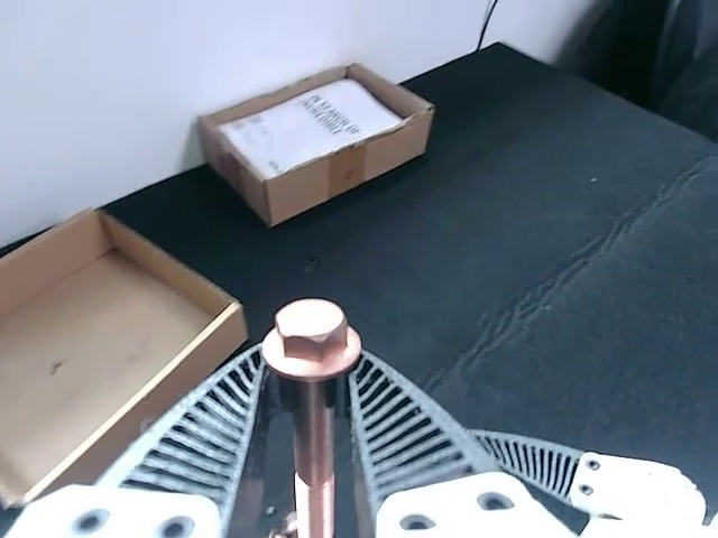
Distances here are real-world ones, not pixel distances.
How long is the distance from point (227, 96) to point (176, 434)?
0.537 meters

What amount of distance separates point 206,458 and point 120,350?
37.3cm

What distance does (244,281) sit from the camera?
46.5cm

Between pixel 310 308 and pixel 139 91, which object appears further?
pixel 139 91

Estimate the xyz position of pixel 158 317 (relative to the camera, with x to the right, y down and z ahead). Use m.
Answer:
(-0.168, 0.048, 0.447)

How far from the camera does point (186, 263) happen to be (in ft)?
1.556

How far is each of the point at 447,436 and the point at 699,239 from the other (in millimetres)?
581

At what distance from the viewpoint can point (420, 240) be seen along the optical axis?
0.510 m

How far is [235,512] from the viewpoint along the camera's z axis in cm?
8.3

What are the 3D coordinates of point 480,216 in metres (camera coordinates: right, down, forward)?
(0.138, -0.050, 0.542)

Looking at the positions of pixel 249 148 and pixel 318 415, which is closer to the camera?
pixel 318 415

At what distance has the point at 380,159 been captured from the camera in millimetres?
572

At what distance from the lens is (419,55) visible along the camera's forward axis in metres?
0.753

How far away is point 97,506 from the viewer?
7.3 cm

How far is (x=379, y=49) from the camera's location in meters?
0.691

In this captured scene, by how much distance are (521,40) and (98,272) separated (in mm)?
807

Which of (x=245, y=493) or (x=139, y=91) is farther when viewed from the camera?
(x=139, y=91)
